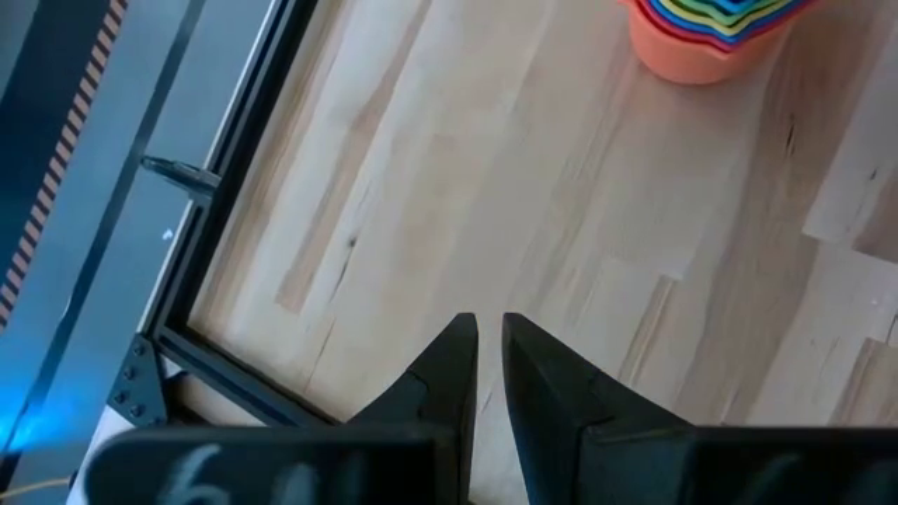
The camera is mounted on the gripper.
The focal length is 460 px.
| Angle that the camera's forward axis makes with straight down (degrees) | 19° |
